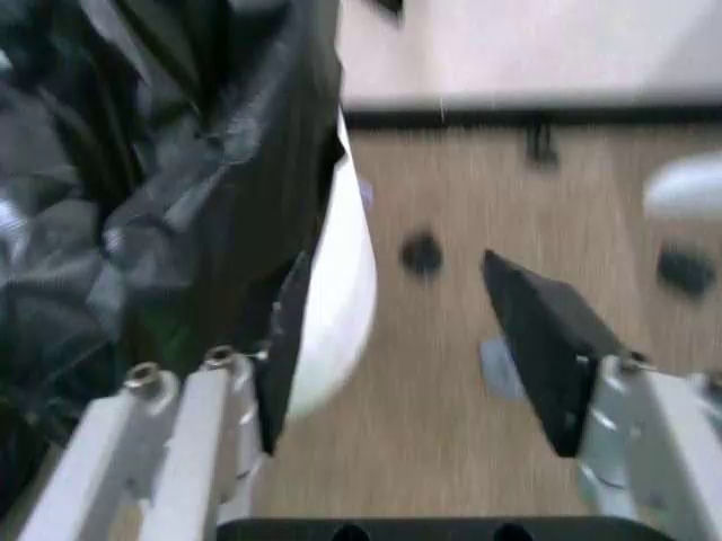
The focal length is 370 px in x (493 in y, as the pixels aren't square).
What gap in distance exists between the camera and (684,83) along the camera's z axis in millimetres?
527

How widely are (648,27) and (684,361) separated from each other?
328mm

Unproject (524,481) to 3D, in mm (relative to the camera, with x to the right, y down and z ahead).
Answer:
(194, 183, 419)

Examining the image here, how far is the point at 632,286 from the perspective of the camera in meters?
0.475

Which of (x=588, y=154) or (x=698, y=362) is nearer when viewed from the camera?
(x=698, y=362)

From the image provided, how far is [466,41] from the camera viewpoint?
0.534 meters

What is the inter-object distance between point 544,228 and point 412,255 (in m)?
0.194

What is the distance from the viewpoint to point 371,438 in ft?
1.544

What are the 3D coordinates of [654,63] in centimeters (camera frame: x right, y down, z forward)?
(42.3, -22.2, 51.0)

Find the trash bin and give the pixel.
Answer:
[339, 293]

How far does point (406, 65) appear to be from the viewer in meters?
0.584

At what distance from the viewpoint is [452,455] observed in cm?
44.5

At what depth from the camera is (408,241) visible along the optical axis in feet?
1.861

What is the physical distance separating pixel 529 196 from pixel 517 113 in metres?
0.119

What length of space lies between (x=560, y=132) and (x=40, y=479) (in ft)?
2.873

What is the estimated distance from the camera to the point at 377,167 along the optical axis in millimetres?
627

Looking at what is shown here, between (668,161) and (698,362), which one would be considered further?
(668,161)

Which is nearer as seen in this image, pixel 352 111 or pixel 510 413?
pixel 510 413
